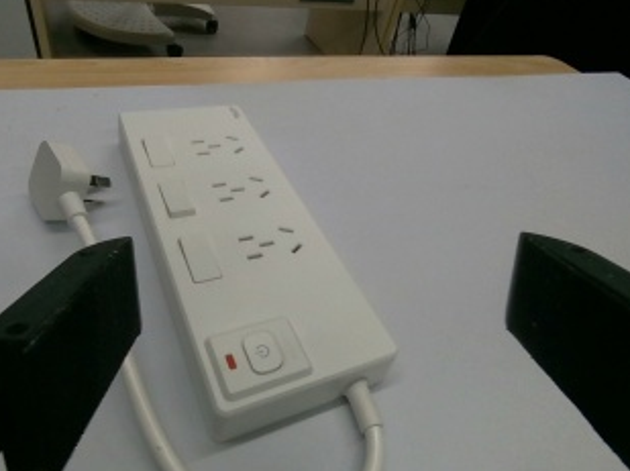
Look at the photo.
In this image, the depth of the power strip is roughly 19.5 cm.
In reality, the power strip is 8.6 cm wide.
